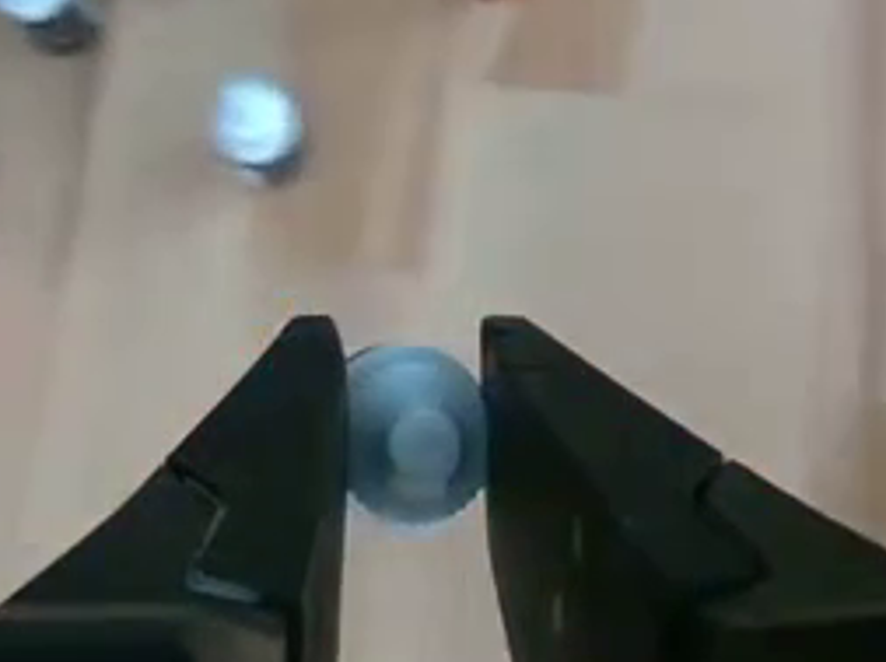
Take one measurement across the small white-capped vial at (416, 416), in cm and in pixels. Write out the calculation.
Real size: about 1.5 cm
Endpoints: (416, 348), (416, 527)
Size in pixels = 527 - 348 = 179 px
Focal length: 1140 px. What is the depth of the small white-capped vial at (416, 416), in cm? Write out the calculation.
Depth = focal length * real size / size in pixels = 1140 * 1.5 / 179 = 9.6 cm
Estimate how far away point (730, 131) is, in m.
0.27
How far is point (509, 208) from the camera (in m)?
0.27
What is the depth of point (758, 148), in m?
0.27
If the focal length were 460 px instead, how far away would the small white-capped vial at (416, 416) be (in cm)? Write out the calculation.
Depth = focal length * real size / size in pixels = 460 * 1.5 / 179 = 3.9 cm
